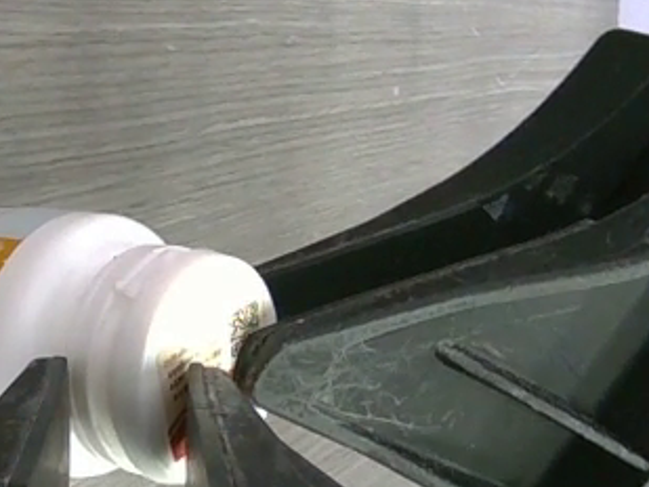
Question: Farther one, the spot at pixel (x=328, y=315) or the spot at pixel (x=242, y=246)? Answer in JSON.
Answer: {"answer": "spot at pixel (x=242, y=246)"}

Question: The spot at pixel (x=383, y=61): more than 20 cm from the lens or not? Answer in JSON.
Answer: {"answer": true}

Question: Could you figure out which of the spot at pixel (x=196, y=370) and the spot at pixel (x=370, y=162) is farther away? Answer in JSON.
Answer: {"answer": "spot at pixel (x=370, y=162)"}

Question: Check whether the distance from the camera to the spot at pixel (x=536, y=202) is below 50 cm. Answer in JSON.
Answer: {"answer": true}

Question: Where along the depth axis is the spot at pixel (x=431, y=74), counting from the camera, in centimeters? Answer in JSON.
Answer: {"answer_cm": 47.2}

